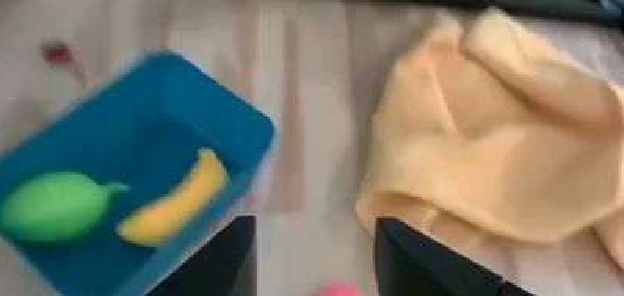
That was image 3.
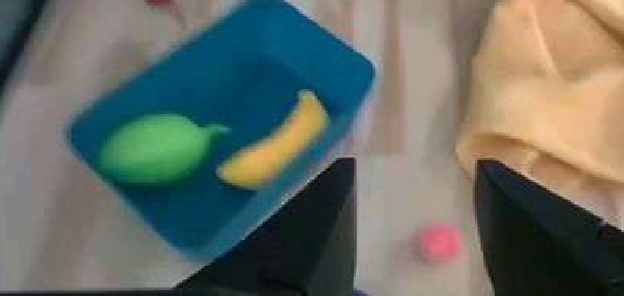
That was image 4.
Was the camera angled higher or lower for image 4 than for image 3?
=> lower
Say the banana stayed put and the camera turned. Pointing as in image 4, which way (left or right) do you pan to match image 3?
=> right
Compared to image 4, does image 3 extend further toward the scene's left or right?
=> right
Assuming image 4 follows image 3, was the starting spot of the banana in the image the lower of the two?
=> yes
